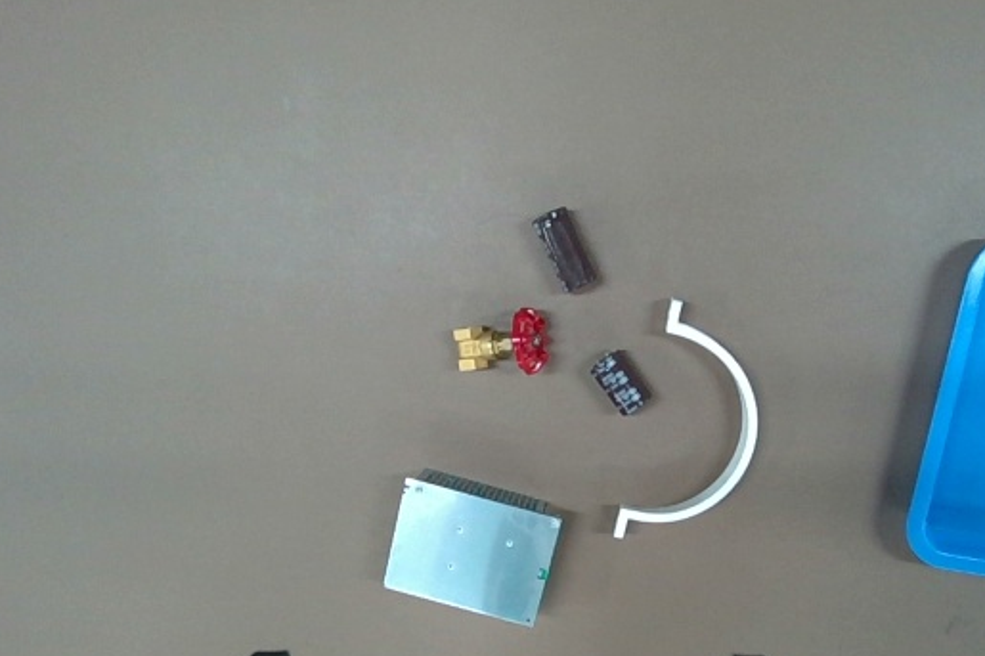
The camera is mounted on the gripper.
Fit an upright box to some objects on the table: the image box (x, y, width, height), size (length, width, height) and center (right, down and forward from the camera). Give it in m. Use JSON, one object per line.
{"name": "black capacitor", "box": [534, 207, 65, 86], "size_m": [0.064, 0.028, 0.021], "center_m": [0.059, -0.059, 0.591]}

